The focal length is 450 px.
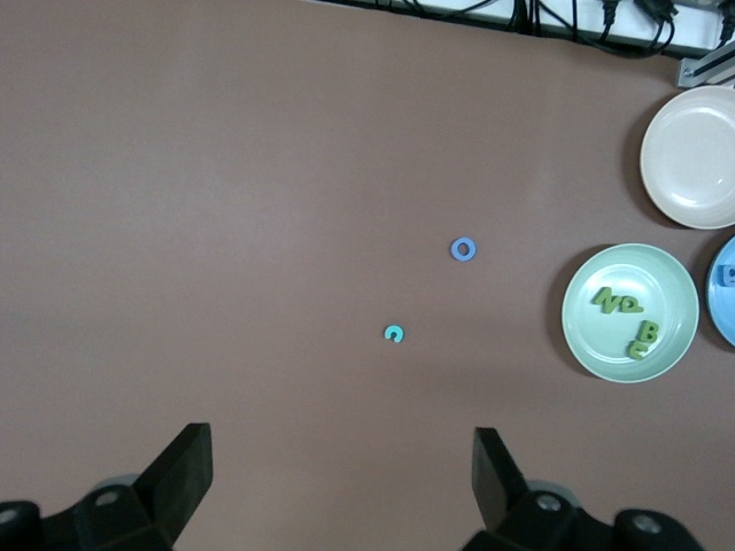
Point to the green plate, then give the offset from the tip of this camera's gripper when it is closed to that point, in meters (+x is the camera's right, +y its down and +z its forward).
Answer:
(597, 340), offset (0.340, 0.025, 0.480)

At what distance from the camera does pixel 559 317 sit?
645mm

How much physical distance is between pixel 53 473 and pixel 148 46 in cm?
61.5

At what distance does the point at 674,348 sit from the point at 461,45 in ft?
1.738

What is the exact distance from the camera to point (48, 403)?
62.4 centimetres

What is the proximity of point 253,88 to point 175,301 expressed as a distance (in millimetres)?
315

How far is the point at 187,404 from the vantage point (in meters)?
0.631

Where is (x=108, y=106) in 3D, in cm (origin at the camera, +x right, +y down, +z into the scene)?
(-36.1, -24.0, 60.7)

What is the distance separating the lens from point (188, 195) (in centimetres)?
61.7

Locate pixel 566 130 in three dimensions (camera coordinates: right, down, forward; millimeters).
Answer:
(280, -215, 632)

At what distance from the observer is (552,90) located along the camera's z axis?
629mm

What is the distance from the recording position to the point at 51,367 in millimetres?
622

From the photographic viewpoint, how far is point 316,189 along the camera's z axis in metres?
0.623

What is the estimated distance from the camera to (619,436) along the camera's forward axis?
0.658 metres

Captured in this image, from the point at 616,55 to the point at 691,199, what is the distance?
0.769 feet
